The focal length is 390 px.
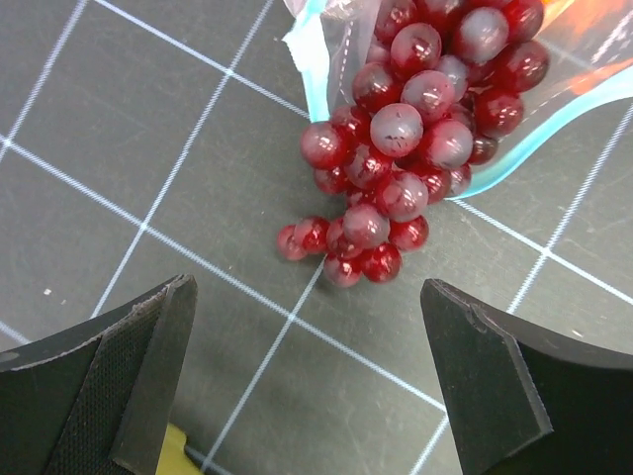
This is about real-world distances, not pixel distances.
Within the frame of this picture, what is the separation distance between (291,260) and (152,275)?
0.285 ft

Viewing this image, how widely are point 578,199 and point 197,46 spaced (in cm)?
24.4

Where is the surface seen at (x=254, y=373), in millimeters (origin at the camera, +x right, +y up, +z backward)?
(-38, -81, -233)

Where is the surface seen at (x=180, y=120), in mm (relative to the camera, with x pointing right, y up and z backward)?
(-85, 74, -239)

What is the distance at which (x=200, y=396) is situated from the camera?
236mm

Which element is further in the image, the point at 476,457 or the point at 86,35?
the point at 86,35

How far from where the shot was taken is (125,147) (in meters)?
0.242

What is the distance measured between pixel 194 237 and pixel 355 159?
0.121 m

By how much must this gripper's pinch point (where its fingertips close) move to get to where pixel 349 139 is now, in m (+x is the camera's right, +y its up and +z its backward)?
(0.017, 0.061, -0.016)

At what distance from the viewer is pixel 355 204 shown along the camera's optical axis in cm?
17.3

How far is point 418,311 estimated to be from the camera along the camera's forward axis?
22.6 cm

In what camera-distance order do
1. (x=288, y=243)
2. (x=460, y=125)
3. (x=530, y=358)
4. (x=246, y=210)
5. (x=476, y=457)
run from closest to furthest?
1. (x=530, y=358)
2. (x=476, y=457)
3. (x=460, y=125)
4. (x=288, y=243)
5. (x=246, y=210)

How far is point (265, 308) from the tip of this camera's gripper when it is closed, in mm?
91

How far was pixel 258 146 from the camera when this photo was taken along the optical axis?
0.235 meters

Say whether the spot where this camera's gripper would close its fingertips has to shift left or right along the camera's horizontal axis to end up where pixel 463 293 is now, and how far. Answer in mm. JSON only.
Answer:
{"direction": "right", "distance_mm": 49}

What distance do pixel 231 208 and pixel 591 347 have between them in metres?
0.194

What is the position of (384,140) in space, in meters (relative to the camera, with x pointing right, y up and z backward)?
(0.026, 0.038, -0.148)

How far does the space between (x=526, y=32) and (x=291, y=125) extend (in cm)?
12.8

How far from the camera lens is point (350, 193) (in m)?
0.183

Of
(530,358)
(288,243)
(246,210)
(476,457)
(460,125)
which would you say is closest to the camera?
(530,358)

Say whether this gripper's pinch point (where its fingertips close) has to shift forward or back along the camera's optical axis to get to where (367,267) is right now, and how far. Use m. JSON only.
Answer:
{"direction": "forward", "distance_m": 0.040}

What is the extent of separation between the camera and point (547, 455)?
0.242 feet

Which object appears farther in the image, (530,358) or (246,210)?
(246,210)

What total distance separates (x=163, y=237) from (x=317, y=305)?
104 mm

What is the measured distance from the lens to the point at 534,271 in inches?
8.71

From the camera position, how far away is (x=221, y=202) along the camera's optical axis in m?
0.236

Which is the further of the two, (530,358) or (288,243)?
(288,243)
